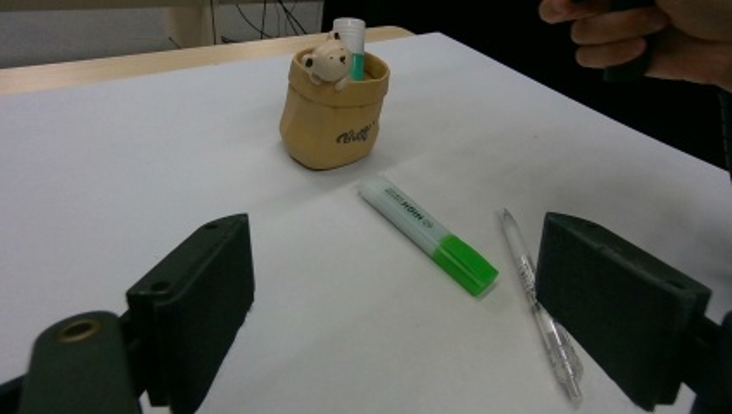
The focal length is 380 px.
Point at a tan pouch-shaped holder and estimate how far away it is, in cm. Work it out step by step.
Pixel: (328, 121)
Opposite edges: (287, 100), (379, 117)
Span in the image = sqrt((379 - 287)^2 + (117 - 100)^2) = 94 px
True span: about 7.4 cm
Depth = focal length * true span / span in the image = 380 * 7.4 / 94 = 29.9 cm
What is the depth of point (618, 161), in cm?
42.3
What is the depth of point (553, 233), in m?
0.09
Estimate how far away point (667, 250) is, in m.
0.32
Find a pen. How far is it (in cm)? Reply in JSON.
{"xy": [453, 254], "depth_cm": 25.2}
